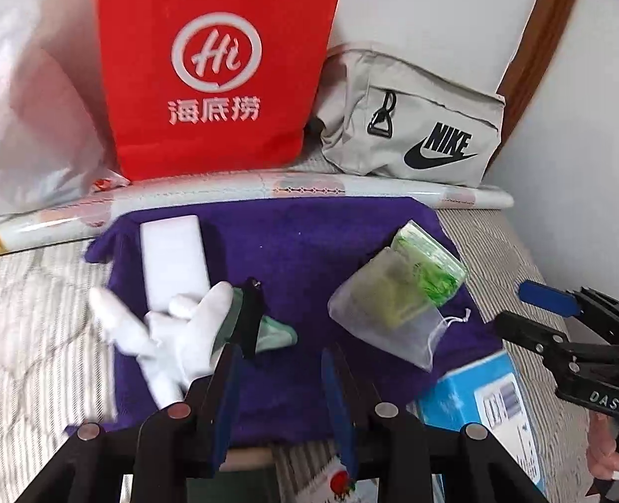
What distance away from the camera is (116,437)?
60mm

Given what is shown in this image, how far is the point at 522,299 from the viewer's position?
20.9 cm

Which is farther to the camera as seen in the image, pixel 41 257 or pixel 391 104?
pixel 391 104

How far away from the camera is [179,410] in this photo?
69mm

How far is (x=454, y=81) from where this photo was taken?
35.1 cm

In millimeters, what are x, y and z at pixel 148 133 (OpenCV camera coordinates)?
(-169, -132, 279)

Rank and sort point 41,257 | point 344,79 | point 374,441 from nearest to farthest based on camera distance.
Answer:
1. point 374,441
2. point 41,257
3. point 344,79

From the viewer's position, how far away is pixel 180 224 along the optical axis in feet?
0.788

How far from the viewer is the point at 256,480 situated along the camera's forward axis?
0.426ft

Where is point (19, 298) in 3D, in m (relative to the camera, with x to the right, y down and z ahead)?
(-0.284, 0.040, 0.196)

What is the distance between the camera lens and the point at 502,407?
0.193m

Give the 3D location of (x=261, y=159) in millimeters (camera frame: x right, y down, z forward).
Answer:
(-57, -113, 360)

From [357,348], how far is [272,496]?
143mm

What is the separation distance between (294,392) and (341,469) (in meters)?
0.075

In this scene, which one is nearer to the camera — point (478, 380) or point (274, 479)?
point (274, 479)

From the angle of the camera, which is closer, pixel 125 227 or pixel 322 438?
pixel 322 438

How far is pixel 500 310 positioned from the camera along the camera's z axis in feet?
1.137

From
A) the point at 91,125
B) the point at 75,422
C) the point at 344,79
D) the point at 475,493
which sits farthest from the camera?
the point at 344,79

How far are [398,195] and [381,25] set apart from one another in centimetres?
27.7

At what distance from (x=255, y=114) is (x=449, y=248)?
10.25 inches

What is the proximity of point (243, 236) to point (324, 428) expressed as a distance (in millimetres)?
192

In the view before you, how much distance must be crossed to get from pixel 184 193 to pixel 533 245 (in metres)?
0.690

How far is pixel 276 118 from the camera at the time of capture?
0.323 metres
